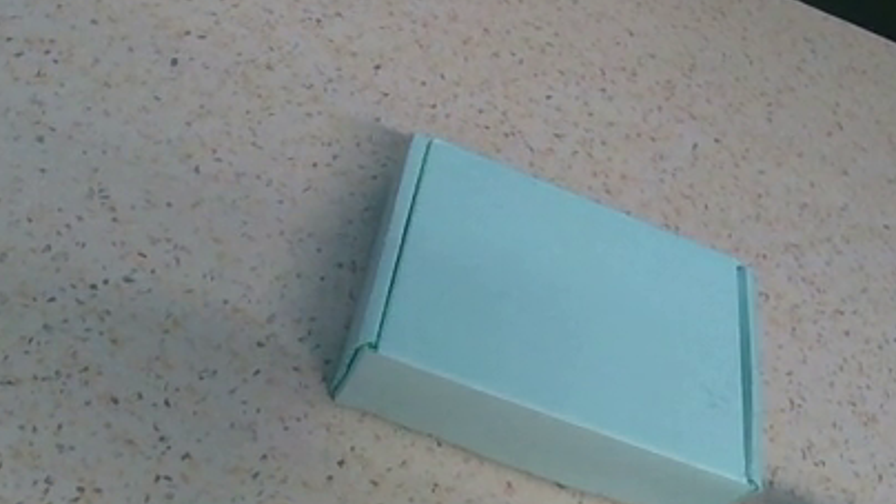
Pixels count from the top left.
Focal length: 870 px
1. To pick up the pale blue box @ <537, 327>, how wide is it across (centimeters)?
About 15.4 cm
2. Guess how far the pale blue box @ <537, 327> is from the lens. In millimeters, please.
About 310 mm
